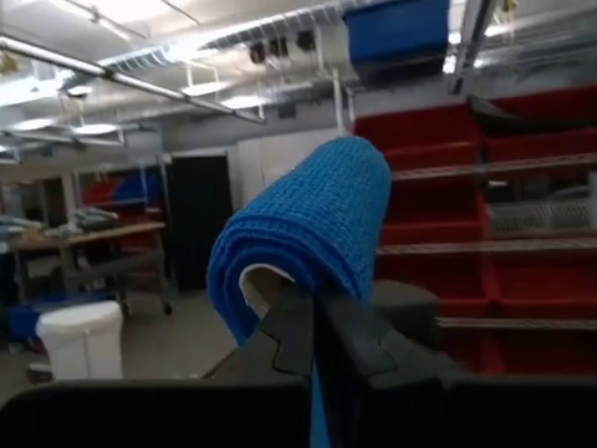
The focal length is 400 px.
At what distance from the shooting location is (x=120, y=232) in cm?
341.1

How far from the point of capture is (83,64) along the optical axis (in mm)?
3029

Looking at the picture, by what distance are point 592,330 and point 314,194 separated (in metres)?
1.987

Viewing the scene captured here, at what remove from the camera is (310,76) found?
469.6 centimetres

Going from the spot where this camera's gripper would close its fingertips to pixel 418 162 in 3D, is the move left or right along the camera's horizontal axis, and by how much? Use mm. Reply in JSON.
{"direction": "right", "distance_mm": 505}

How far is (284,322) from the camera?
77 mm

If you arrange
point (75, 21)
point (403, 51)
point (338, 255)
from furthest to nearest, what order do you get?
point (75, 21), point (403, 51), point (338, 255)

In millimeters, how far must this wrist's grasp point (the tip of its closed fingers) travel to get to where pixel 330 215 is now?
23

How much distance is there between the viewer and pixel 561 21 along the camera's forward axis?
3745 mm

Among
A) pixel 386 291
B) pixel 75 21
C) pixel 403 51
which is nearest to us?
pixel 386 291

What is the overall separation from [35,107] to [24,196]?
3.729ft

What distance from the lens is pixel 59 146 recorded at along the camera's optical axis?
17.216 ft

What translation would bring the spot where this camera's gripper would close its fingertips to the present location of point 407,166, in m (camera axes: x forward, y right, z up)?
(1.660, 0.463, 0.270)

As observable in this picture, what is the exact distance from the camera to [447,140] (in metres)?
1.817

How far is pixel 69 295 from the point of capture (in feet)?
9.591

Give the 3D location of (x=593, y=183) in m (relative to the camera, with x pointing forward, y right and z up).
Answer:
(1.996, 1.418, 0.194)

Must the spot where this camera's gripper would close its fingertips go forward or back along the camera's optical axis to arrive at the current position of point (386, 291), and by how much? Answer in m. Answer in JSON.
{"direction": "forward", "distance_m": 0.260}

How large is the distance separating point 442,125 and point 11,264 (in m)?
3.401

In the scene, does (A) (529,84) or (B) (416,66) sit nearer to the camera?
(B) (416,66)

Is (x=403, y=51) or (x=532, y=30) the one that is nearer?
(x=403, y=51)

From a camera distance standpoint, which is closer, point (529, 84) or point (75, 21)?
point (75, 21)

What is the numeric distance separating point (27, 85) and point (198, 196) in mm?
2214

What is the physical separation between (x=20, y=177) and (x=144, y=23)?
8.643 feet

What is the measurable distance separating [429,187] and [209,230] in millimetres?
3314

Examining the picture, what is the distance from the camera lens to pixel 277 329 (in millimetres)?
74

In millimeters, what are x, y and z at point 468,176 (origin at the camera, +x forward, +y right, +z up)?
(1732, 712, 201)

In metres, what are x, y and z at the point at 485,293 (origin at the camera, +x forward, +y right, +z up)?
(1.748, 0.794, -0.294)
